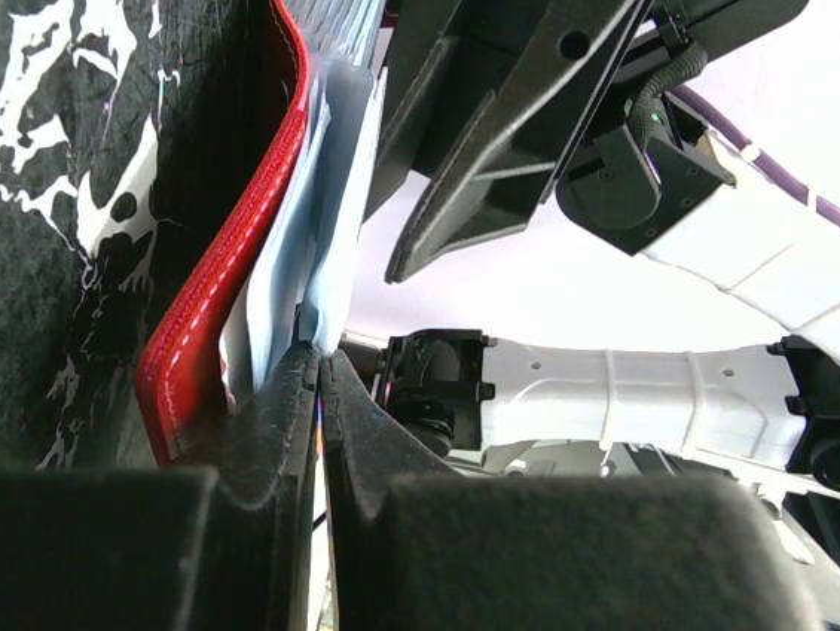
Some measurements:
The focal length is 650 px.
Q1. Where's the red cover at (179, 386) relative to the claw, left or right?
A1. left

